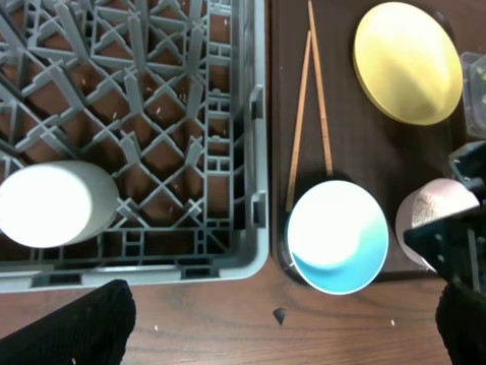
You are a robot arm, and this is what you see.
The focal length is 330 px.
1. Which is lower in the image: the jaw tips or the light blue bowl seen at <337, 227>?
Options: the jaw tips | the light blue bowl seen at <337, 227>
the jaw tips
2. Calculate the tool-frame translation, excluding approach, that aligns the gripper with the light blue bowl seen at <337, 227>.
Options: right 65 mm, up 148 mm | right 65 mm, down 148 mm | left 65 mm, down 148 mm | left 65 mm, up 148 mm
right 65 mm, down 148 mm
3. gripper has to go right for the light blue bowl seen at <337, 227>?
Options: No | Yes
Yes
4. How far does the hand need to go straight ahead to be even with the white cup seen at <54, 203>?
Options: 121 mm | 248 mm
121 mm
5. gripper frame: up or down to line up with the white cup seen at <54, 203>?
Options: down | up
down
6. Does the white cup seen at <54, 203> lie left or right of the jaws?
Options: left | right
left
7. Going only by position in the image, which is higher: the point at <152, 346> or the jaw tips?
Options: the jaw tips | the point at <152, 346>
the jaw tips
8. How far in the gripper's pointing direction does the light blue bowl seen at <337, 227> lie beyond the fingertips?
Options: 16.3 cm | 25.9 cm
25.9 cm
